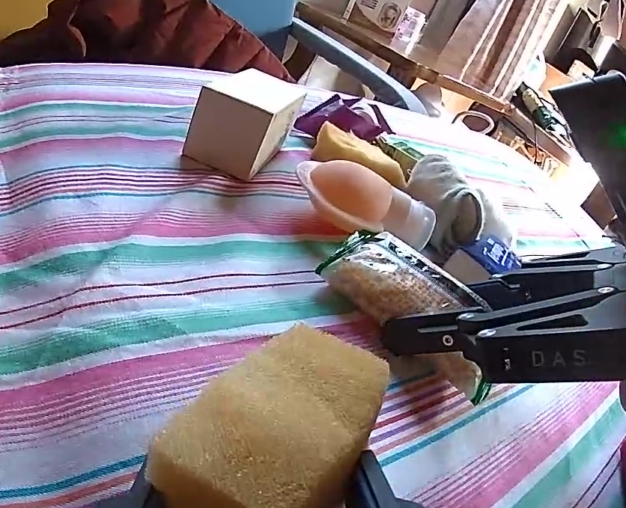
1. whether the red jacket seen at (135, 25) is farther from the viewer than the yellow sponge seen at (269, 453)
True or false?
true
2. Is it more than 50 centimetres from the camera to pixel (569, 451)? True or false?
false
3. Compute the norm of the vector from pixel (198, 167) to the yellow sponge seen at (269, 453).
about 23.8 centimetres
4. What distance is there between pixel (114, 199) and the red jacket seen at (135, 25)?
about 44.1 centimetres
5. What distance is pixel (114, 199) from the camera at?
about 23.1 centimetres
